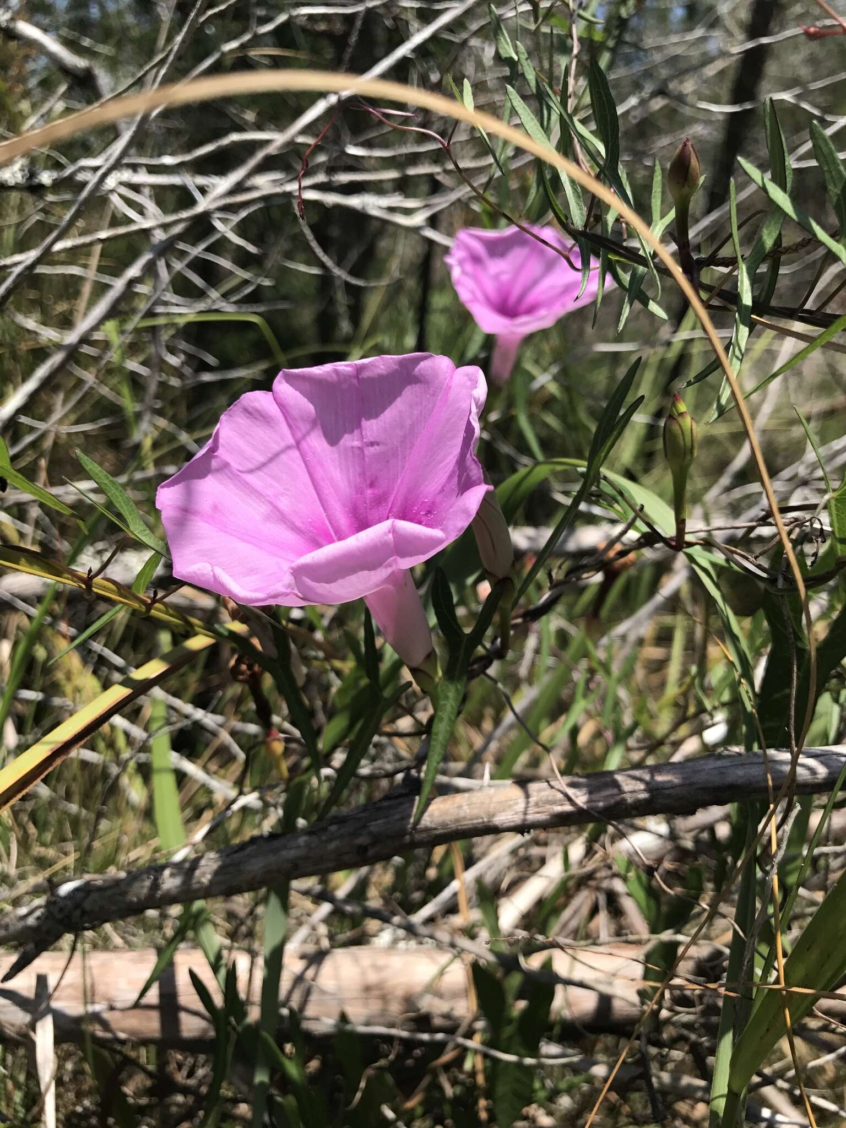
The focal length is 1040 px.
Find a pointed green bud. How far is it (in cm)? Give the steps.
Location: (679, 459)
Edge pixels: (677, 392), (680, 551)
Span in pixels = sqrt((680 - 677)**2 + (551 - 392)**2) = 159 px
True span ~ 3.3 cm
Distance from the camera = focal length * true span / span in pixels = 1040 * 3.3 / 159 = 21.6 cm
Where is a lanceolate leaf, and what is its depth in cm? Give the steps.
Location: (594, 464)
Edge pixels: (519, 597), (639, 358)
Span in pixels = sqrt((639 - 519)**2 + (597 - 358)**2) = 267 px
True span ~ 5.6 cm
Distance from the camera = focal length * true span / span in pixels = 1040 * 5.6 / 267 = 21.8 cm
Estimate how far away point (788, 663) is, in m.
0.248
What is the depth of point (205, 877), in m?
0.255
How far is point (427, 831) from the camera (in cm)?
23.9
